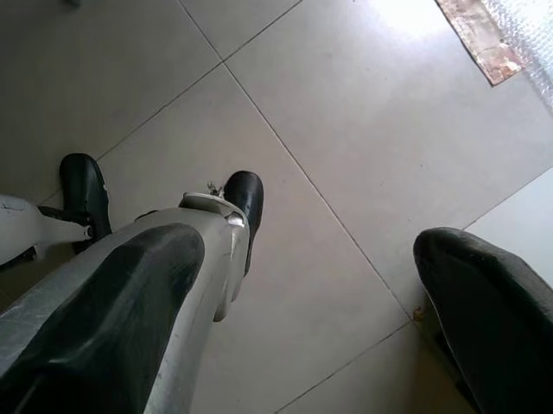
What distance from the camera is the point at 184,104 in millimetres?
613

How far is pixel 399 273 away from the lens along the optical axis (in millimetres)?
654

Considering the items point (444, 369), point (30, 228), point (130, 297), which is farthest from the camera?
point (444, 369)

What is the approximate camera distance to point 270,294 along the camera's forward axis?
0.654 metres

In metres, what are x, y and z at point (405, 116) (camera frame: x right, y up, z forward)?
(0.228, 0.156, 0.618)

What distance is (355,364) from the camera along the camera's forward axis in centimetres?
67.8

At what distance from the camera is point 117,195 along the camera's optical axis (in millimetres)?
632

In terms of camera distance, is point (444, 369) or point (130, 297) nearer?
point (130, 297)

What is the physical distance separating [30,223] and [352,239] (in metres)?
0.494

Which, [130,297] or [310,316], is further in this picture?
[310,316]

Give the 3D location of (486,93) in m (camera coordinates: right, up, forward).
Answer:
(0.368, 0.195, 0.614)

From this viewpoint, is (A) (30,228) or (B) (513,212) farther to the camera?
(B) (513,212)

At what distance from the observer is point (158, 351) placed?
77mm

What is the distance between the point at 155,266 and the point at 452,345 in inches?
2.94

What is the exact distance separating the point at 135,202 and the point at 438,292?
62.0 cm

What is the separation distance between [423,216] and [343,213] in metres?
0.148

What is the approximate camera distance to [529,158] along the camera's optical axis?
24.64 inches

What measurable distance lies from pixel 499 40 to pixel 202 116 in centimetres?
53.2

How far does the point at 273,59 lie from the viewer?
1.987 ft

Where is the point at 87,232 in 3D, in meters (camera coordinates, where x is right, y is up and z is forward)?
(-0.318, -0.048, 0.585)

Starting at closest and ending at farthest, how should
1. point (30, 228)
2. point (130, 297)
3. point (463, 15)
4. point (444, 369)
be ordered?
point (130, 297), point (30, 228), point (463, 15), point (444, 369)

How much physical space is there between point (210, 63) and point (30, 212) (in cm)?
36.3

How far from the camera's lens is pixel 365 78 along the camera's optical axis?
610 millimetres
